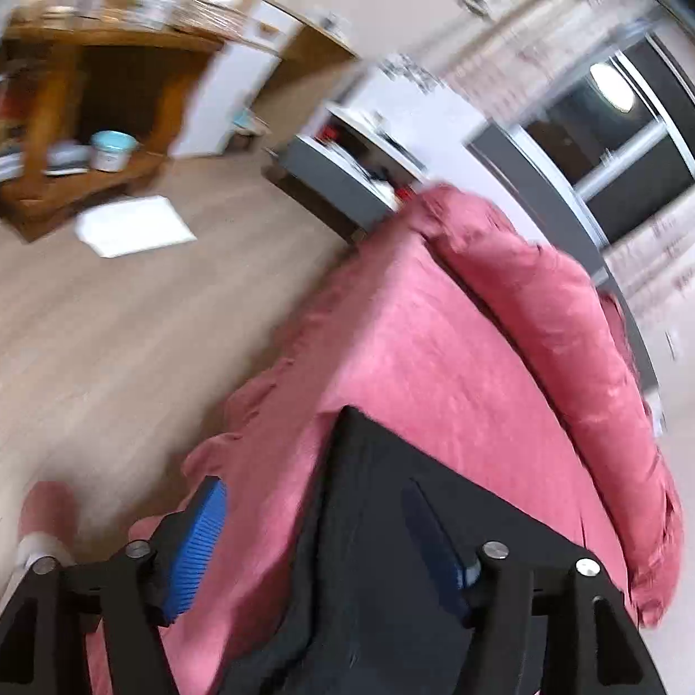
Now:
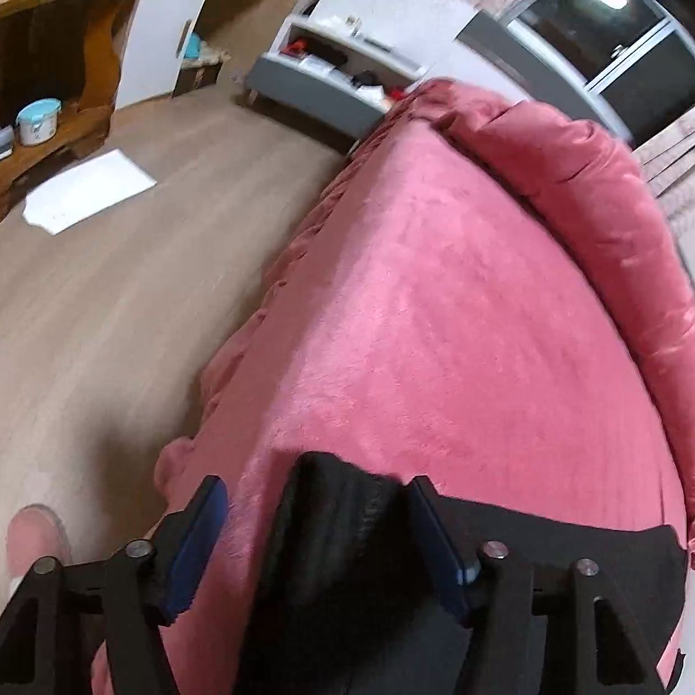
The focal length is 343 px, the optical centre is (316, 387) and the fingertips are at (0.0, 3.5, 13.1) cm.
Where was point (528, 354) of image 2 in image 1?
[459, 398]
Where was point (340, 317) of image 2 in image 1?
[359, 360]
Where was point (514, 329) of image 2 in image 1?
[452, 383]
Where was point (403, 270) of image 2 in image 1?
[389, 343]
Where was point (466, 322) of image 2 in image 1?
[420, 374]
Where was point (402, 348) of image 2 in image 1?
[386, 379]
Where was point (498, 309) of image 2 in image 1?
[441, 371]
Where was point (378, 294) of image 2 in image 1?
[376, 352]
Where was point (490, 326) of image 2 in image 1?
[434, 379]
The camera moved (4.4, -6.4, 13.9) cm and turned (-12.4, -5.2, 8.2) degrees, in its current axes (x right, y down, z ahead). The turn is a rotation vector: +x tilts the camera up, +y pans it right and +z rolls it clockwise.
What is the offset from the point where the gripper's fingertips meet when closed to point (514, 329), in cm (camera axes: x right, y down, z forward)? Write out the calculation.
Match in image 1: (452, 383)
Lens distortion: too large to triangulate
Estimated depth ≈ 18.7 cm
Right of the camera ≈ 12.4 cm
Down from the camera ≈ -3.7 cm
From the fingertips = (right, down, depth) - fingertips = (12.4, -3.7, 18.7) - (0.0, 3.5, 13.1) = (12.4, -7.2, 5.6) cm
Between the fingers? no
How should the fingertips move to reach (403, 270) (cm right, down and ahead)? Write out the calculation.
Match in image 1: (389, 343)
Lens distortion: too large to triangulate
Estimated depth ≈ 16.9 cm
Right of the camera ≈ 4.6 cm
Down from the camera ≈ -6.1 cm
From the fingertips = (right, down, depth) - fingertips = (4.6, -6.1, 16.9) - (0.0, 3.5, 13.1) = (4.6, -9.6, 3.8) cm
Between the fingers? no
